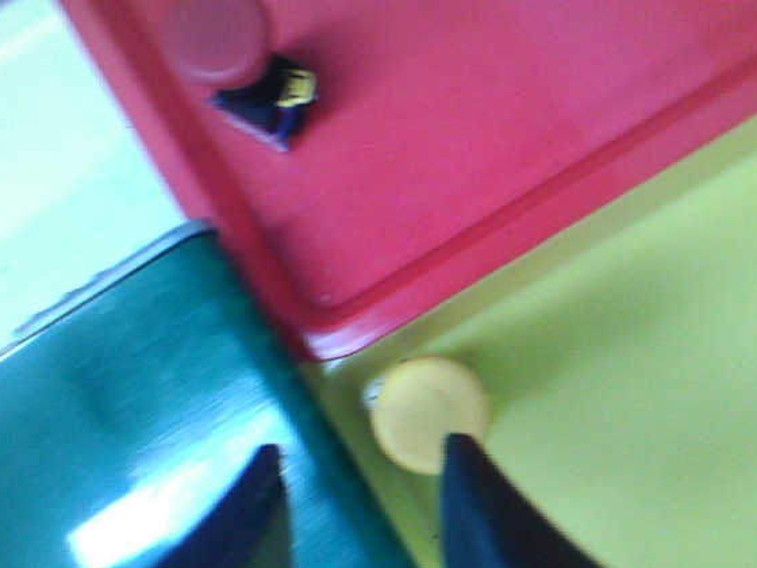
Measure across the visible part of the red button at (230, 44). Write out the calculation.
Physical span ≈ 3.7 cm
Opposite edges: (164, 44), (269, 44)
Span in the image = 269 - 164 = 105 px
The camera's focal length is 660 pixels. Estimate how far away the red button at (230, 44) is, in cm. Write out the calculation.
Depth = focal length × physical span / span in the image = 660 × 3.7 / 105 = 23.3 cm
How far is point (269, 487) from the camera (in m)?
0.10
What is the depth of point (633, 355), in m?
0.28
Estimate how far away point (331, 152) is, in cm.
30.0
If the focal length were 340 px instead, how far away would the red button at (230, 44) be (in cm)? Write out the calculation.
Depth = focal length × physical span / span in the image = 340 × 3.7 / 105 = 12.0 cm
